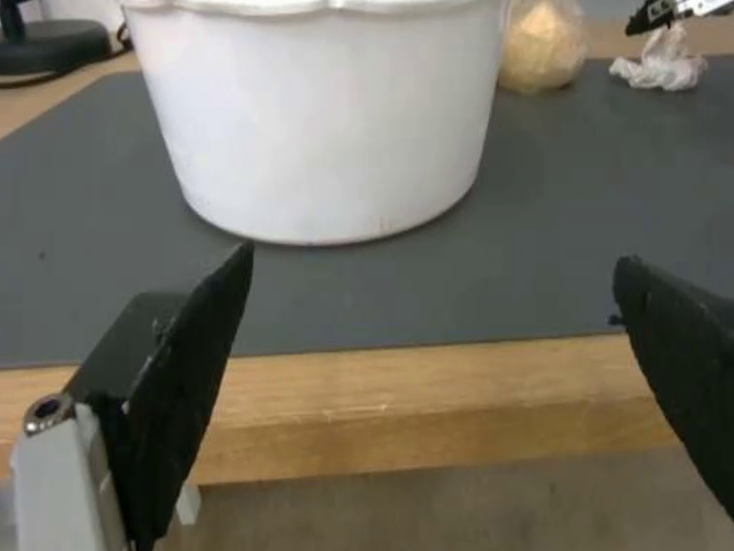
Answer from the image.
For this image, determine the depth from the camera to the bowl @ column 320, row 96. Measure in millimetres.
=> 197
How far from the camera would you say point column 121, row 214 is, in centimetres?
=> 27.6
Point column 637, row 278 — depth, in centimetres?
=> 11.0
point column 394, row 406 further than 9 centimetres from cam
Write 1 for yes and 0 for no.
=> 1
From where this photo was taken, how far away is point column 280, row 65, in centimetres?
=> 19.1
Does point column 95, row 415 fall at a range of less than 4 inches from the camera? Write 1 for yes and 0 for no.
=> 1
